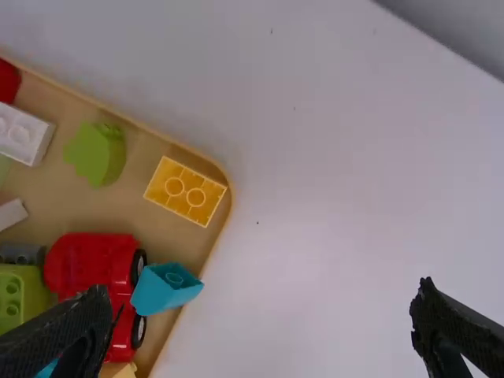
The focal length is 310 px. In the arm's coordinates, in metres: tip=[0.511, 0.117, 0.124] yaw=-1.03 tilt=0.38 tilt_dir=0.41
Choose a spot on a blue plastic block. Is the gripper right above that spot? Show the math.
Blue plastic block: at (167, 287)
Where the gripper would land: (249, 221)
Offset right in the image ≈ -0.056 m
Offset up in the image ≈ -0.037 m
Image right, in the arm's axes = (cos(yaw), sin(yaw)) = (cos(-1.03), sin(-1.03)) = (0.515, -0.857)
Image up, in the arm's axes = (-sin(yaw), cos(yaw)) = (0.857, 0.515)
Move = offset right × image right + offset up × image up = -0.056 × (0.515, -0.857) + (-0.037) × (0.857, 0.515) = (-0.061, 0.029) m
Target = tip + move = (0.511, 0.117) + (-0.061, 0.029) = (0.450, 0.146) m
Distance to move = √((-0.061)² + 0.029²) = 0.068 m
Lined up (within 0.02 m)? 0.068 ≥ 0.02, so no
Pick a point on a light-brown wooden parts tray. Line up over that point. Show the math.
Light-brown wooden parts tray: at (61, 204)
Where the gripper would land: (249, 221)
Offset right in the image ≈ -0.141 m
Offset up in the image ≈ 0.016 m
Image right, in the arm's axes = (cos(yaw), sin(yaw)) = (cos(-1.03), sin(-1.03)) = (0.515, -0.857)
Image up, in the arm's axes = (-sin(yaw), cos(yaw)) = (0.857, 0.515)
Move = offset right × image right + offset up × image up = -0.141 × (0.515, -0.857) + 0.016 × (0.857, 0.515) = (-0.059, 0.129) m
Target = tip + move = (0.511, 0.117) + (-0.059, 0.129) = (0.452, 0.246) m
Distance to move = √((-0.059)² + 0.129²) = 0.142 m
Lined up to begin with (within 0.02 m)? 0.142 ≥ 0.02, so no
